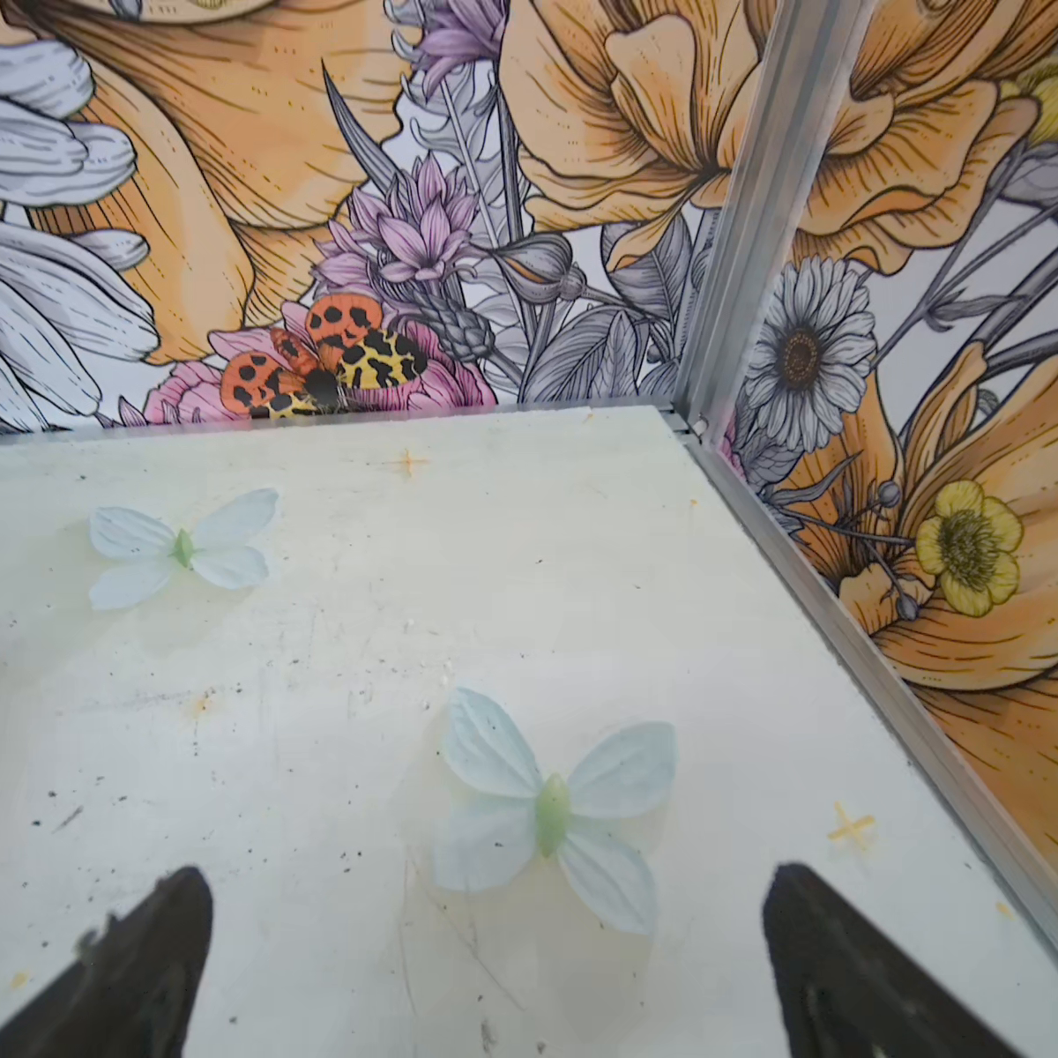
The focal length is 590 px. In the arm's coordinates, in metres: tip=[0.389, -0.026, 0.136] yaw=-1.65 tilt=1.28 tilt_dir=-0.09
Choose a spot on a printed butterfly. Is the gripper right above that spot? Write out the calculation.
Printed butterfly: pixel (539, 813)
Spot straight below the gripper: (472, 1044)
Gap right in the image ≈ 0.026 m
Gap up in the image ≈ 0.069 m
Image right, in the arm's axes = (cos(yaw), sin(yaw)) = (cos(-1.65), sin(-1.65)) = (-0.079, -0.997)
Image up, in the arm's axes = (-sin(yaw), cos(yaw)) = (0.997, -0.079)
Move = gap right × image right + gap up × image up = 0.026 × (-0.079, -0.997) + 0.069 × (0.997, -0.079) = (0.067, -0.031) m
Target = tip + move = (0.389, -0.026) + (0.067, -0.031) = (0.456, -0.057) m
Distance to move = √(0.067² + (-0.031)²) = 0.074 m
Lined up (within 0.02 m)? 0.074 ≥ 0.02, so no
